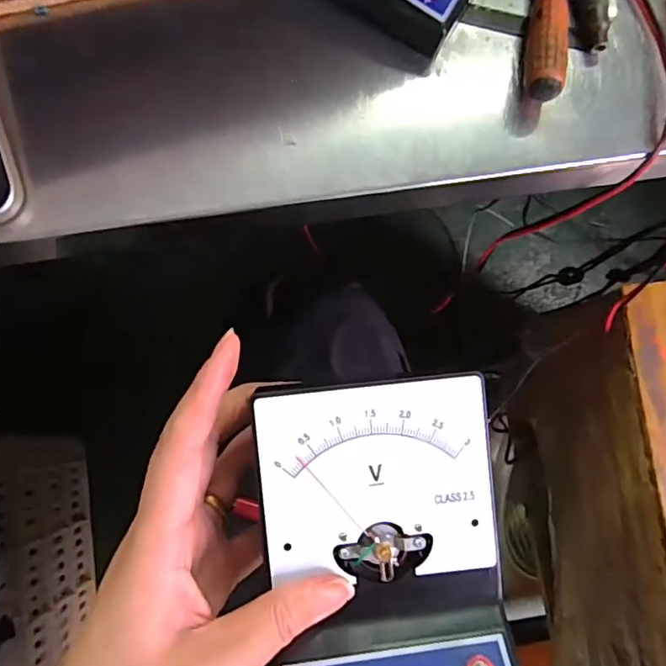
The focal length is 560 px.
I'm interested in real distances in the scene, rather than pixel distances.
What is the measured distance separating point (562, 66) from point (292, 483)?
0.734 ft

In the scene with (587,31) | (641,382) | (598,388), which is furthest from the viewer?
(598,388)

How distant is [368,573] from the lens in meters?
0.23

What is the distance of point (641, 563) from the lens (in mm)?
383

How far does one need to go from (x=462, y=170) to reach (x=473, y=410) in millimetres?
117

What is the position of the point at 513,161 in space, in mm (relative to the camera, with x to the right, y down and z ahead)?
(88, -83, 270)

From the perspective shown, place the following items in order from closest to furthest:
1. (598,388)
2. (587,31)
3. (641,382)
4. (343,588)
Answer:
(343,588) < (587,31) < (641,382) < (598,388)

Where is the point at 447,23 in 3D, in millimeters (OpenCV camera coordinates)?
(54, -144, 261)

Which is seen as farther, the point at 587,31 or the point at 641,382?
the point at 641,382

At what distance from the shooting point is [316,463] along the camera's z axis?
220 mm

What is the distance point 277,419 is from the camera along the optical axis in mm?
219

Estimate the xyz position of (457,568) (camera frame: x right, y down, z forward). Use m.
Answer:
(0.051, 0.097, 0.225)

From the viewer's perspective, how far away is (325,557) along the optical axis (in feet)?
0.73

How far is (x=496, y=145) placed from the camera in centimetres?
26.9

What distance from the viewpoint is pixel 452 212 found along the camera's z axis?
101.6cm

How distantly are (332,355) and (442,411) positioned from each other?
16.7 centimetres

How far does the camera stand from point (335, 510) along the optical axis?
22.1 centimetres

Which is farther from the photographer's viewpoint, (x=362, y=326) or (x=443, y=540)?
(x=362, y=326)

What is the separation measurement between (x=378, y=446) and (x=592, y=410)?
28.7cm

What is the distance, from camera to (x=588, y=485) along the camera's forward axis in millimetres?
451

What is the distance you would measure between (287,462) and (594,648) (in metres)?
0.41

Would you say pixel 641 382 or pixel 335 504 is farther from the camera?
pixel 641 382
